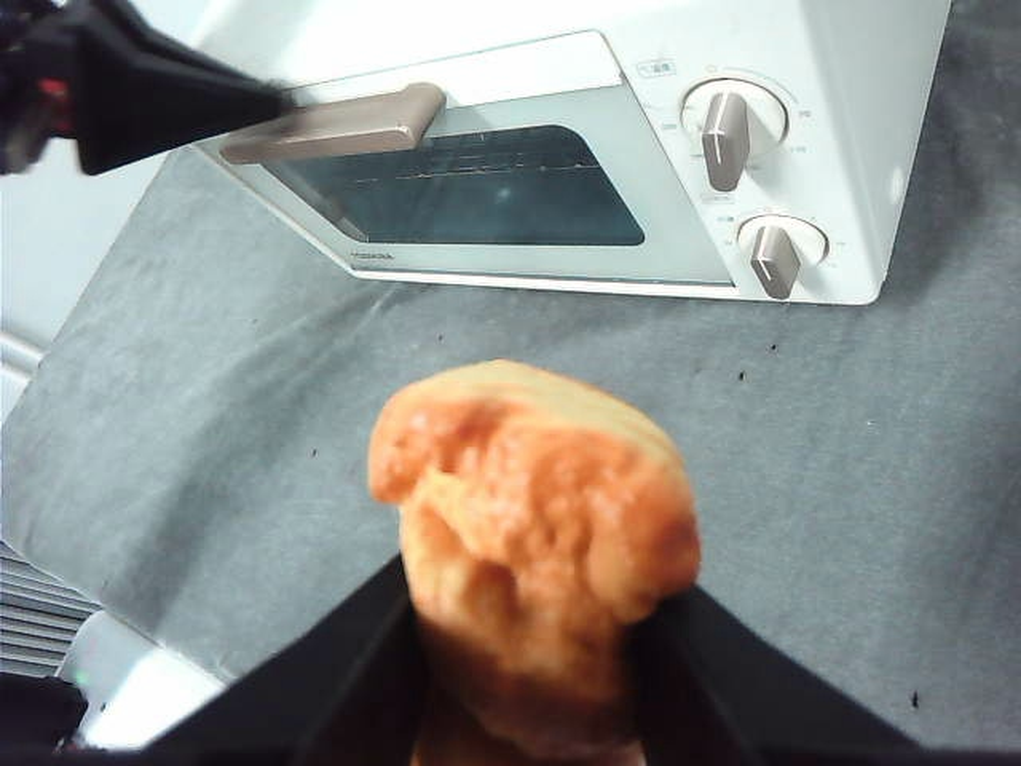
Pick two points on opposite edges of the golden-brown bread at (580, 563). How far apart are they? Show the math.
Real size ≈ 3.7 cm
Opposite edges: (404, 563), (699, 563)
Apparent size = 699 - 404 = 295 px
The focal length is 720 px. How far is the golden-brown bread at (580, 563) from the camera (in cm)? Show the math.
Distance from the camera = focal length · real size / apparent size = 720 · 3.7 / 295 = 9.0 cm
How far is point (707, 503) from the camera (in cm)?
35.6
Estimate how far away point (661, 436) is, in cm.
9.9
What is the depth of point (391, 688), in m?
0.091
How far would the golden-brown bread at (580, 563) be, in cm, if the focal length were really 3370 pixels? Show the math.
Distance from the camera = focal length · real size / apparent size = 3370 · 3.7 / 295 = 42.3 cm
